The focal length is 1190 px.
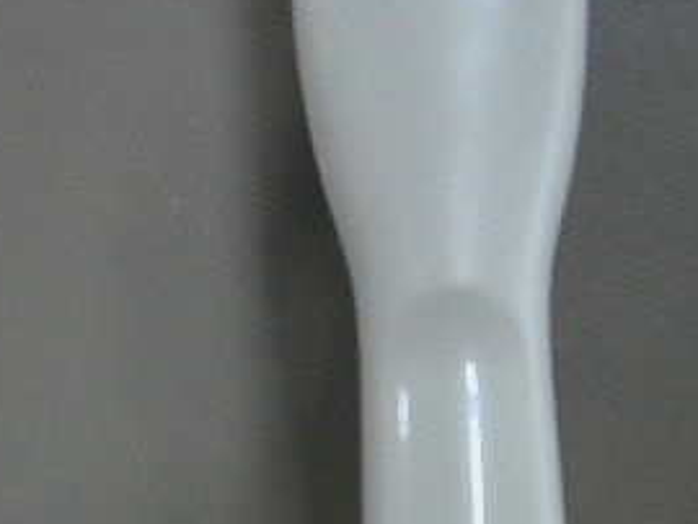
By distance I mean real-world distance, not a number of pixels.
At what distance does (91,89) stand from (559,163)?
3.62 inches

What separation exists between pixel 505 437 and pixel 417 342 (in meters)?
0.015

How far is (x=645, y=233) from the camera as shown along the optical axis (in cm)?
20.3

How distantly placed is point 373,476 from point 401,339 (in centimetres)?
1.7

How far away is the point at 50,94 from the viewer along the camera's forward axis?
0.209m

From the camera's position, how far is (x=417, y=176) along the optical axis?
146 mm

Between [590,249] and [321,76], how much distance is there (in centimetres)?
6.8

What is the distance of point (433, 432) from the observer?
0.139m

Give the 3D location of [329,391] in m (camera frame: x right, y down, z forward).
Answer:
(-0.003, 0.022, 0.201)

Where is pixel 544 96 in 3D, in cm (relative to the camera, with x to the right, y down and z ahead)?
(2.5, -2.1, 15.2)

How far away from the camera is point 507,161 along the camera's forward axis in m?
0.148

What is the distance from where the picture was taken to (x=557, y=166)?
0.498ft

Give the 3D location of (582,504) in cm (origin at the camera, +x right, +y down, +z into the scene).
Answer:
(3.9, 4.1, 19.8)

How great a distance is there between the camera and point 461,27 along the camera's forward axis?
15.2cm

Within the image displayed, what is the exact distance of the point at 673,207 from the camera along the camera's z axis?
0.668 ft

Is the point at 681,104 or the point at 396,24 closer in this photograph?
the point at 396,24

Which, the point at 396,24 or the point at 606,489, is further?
the point at 606,489

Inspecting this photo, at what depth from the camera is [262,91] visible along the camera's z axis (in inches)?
8.18

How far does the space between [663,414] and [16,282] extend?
11.2cm
